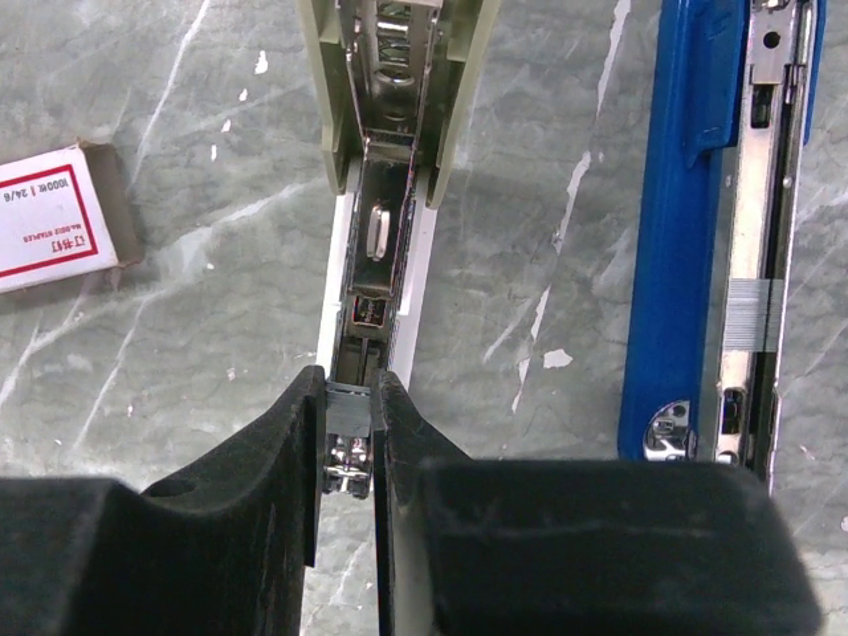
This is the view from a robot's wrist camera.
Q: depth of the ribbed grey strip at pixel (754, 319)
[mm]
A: Its depth is about 148 millimetres.
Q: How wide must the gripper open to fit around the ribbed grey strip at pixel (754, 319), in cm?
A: My estimate is 1.5 centimetres.
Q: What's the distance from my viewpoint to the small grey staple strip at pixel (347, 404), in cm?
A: I'd estimate 15.8 centimetres.
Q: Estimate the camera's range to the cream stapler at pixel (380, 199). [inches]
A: Somewhere near 5.4 inches.
